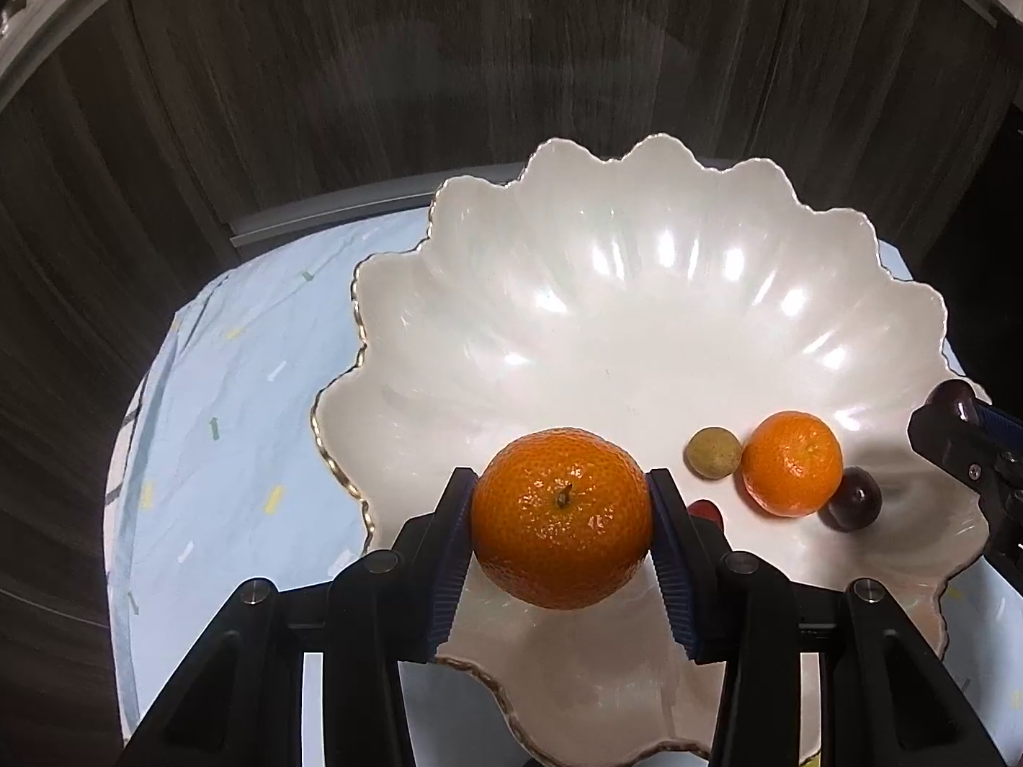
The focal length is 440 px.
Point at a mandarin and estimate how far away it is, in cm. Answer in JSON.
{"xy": [559, 516], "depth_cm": 9.1}
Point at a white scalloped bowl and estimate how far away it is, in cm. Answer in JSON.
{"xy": [647, 298], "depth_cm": 23.7}
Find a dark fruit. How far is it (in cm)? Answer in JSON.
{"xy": [851, 509], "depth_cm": 15.5}
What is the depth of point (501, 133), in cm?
37.2
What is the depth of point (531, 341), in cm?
21.7
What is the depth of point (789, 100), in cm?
36.0
